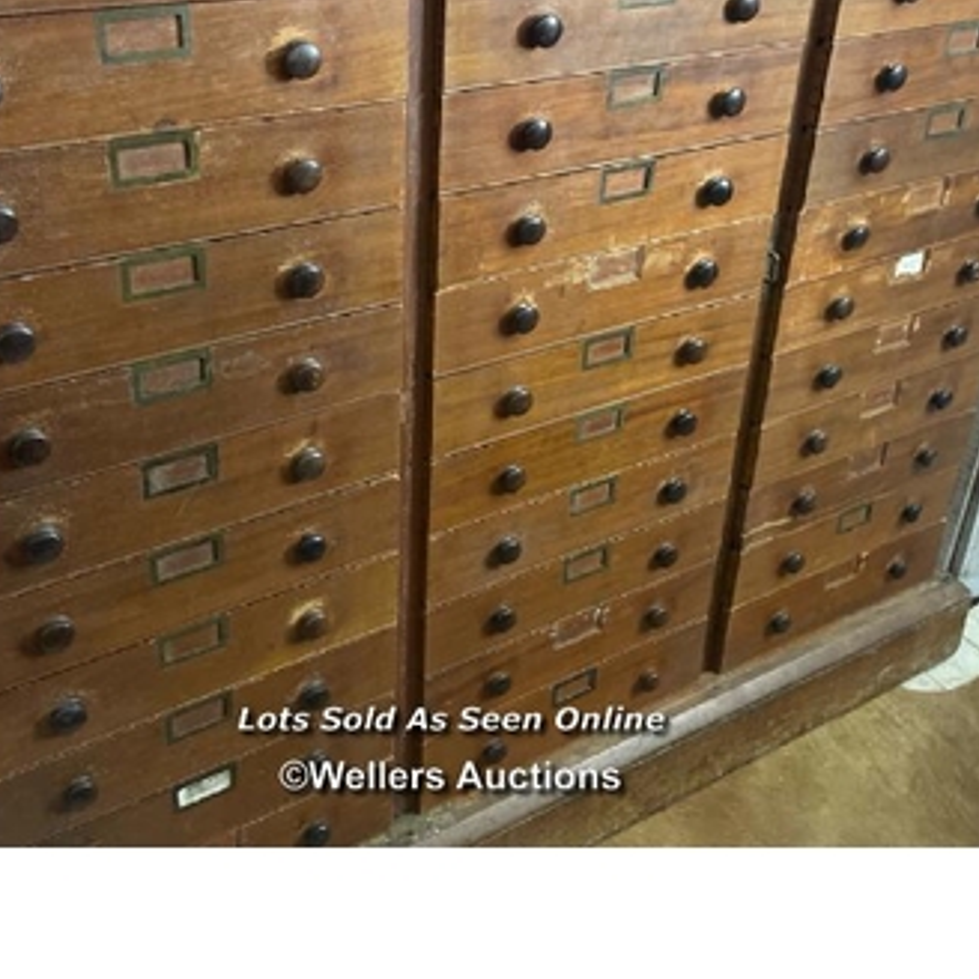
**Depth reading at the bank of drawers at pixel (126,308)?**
3.5 feet

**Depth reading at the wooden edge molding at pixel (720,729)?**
5.4 feet

